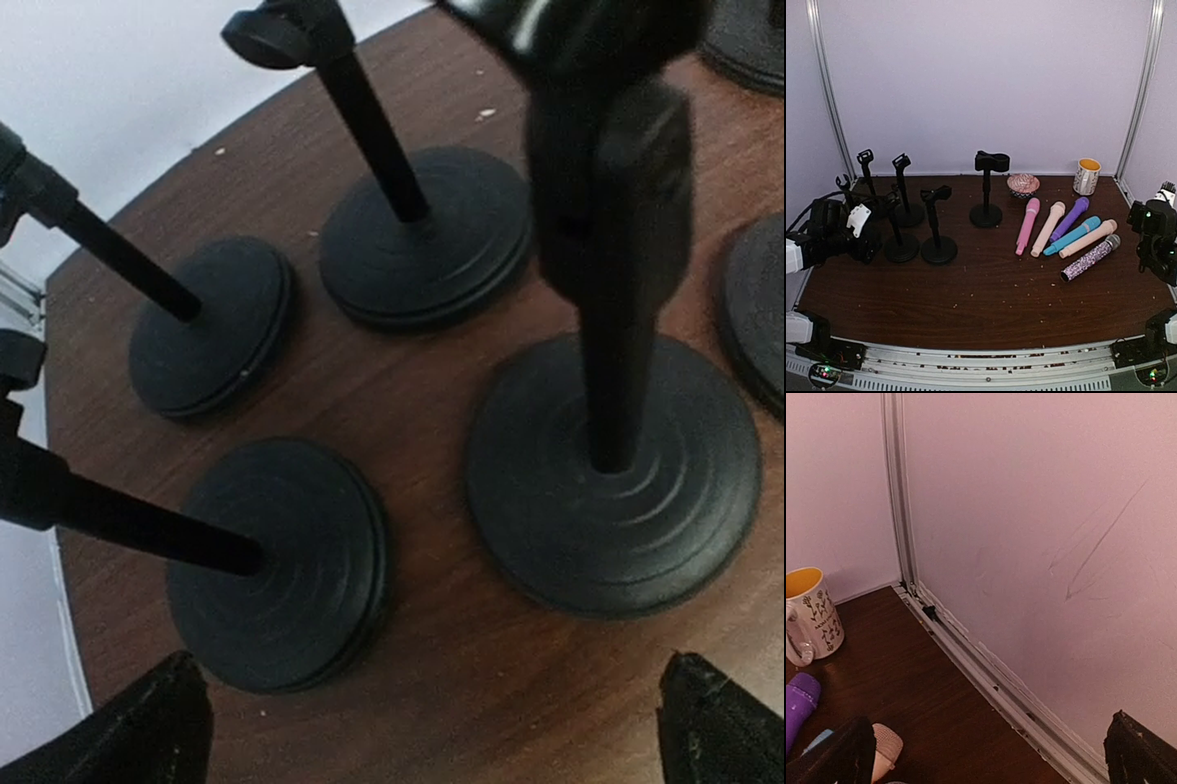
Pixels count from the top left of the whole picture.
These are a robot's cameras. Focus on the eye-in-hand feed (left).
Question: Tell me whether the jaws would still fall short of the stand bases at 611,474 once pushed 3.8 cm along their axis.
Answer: Yes.

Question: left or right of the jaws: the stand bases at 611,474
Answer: Right.

